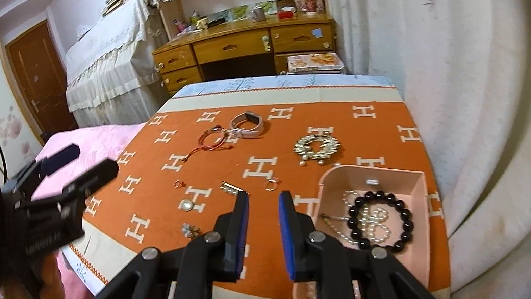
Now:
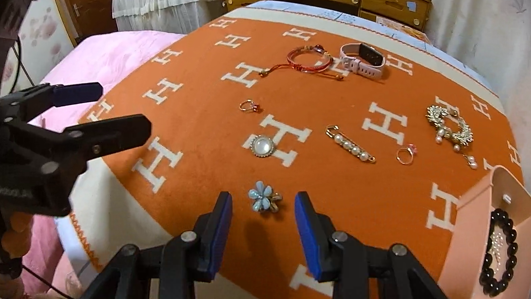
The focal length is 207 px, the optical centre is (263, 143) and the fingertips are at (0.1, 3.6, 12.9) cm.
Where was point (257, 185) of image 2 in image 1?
[185, 225]
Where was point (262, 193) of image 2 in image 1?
[187, 228]
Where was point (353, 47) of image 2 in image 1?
[241, 116]
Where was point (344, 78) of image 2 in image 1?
[234, 145]
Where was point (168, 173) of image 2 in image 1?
[144, 231]
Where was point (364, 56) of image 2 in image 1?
[251, 120]
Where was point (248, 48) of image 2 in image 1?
[175, 140]
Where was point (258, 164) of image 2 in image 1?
[186, 215]
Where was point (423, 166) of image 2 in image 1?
[286, 186]
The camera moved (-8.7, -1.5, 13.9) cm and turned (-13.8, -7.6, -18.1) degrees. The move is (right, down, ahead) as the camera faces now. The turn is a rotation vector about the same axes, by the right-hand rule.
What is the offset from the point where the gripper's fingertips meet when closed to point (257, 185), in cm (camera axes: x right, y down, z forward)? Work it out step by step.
Match in image 1: (185, 225)
Lens distortion: too large to triangulate
Estimated depth ≈ 14.3 cm
Right of the camera = (x − centre x) × depth / focal length = (257 − 263) × 14.3 / 207 = -0.4 cm
Down from the camera = (y − centre y) × depth / focal length = (185 − 143) × 14.3 / 207 = 2.9 cm
Offset = (right, down, depth) − fingertips = (-0.4, 2.9, 14.3) − (0.1, 3.6, 12.9) = (-0.5, -0.7, 1.4) cm
Between the fingers? no
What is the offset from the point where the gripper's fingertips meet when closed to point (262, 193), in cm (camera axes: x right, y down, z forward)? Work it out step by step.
Match in image 1: (187, 228)
Lens distortion: too large to triangulate
Estimated depth ≈ 13.9 cm
Right of the camera = (x − centre x) × depth / focal length = (262 − 263) × 13.9 / 207 = -0.1 cm
Down from the camera = (y − centre y) × depth / focal length = (193 − 143) × 13.9 / 207 = 3.4 cm
Offset = (right, down, depth) − fingertips = (-0.1, 3.4, 13.9) − (0.1, 3.6, 12.9) = (-0.2, -0.2, 1.0) cm
Between the fingers? maybe
